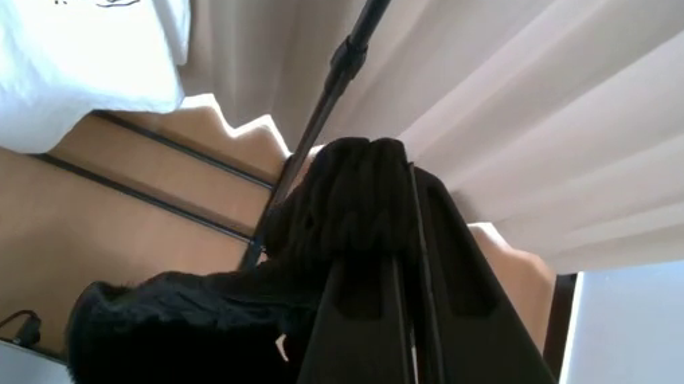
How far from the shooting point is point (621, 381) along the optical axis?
108.1 cm

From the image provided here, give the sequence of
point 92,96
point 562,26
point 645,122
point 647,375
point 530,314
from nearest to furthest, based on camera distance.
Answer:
1. point 562,26
2. point 645,122
3. point 92,96
4. point 647,375
5. point 530,314

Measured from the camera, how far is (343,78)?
50.1 cm

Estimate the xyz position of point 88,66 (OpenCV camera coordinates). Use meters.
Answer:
(-0.427, -0.212, 0.762)

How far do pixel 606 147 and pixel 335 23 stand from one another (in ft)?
1.810

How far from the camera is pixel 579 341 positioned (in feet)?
4.151

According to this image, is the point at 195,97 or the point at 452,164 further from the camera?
the point at 195,97

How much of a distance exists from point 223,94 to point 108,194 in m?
0.398

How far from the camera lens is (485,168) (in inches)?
39.82

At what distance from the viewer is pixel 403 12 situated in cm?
76.1

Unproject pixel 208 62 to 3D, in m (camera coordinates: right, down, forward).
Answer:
(-0.312, -0.306, 1.058)

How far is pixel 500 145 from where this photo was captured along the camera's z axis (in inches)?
34.98

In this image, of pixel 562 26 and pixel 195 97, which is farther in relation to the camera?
pixel 195 97

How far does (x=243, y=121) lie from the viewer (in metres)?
1.253

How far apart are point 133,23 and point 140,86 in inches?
7.05

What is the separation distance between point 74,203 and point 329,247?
1237 millimetres

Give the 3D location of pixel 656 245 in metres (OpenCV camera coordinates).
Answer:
(0.798, 0.134, 1.062)

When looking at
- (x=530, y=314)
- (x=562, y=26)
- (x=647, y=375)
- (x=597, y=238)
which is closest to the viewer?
(x=562, y=26)

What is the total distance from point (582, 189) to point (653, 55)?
0.452m

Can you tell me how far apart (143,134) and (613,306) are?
140.1 centimetres

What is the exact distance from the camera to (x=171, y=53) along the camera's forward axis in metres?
0.794

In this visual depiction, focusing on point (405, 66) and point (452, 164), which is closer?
point (405, 66)

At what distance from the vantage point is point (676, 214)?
3.034ft
